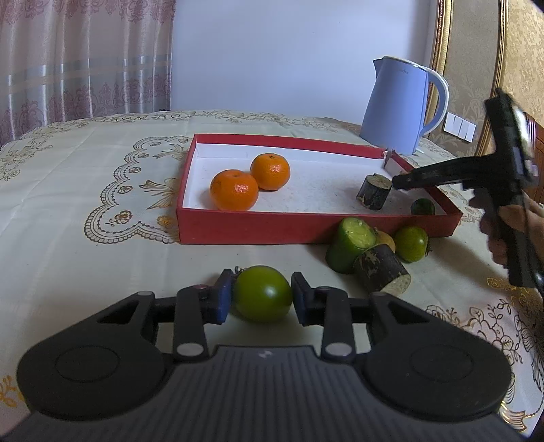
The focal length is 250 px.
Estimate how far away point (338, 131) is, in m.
0.588
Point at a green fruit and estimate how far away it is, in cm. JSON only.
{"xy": [262, 292], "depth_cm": 12.5}
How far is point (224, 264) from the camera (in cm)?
18.3
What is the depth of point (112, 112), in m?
0.823
